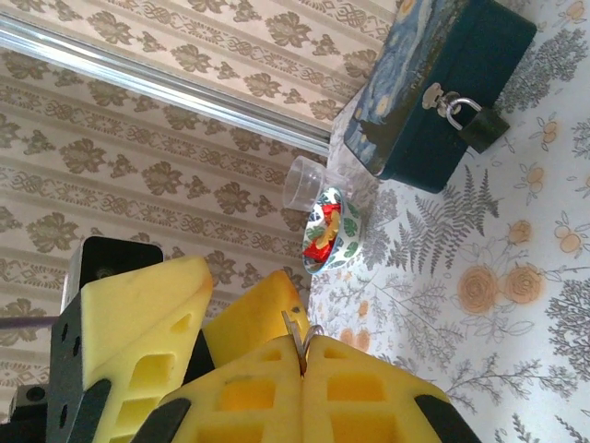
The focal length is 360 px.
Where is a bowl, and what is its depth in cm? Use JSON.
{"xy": [347, 242], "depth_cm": 45.4}
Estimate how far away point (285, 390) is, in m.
0.07
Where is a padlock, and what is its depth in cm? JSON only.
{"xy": [486, 126], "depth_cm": 30.5}
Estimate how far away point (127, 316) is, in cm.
9.5
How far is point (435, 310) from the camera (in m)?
0.33
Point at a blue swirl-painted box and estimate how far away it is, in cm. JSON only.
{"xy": [464, 45], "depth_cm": 29.7}
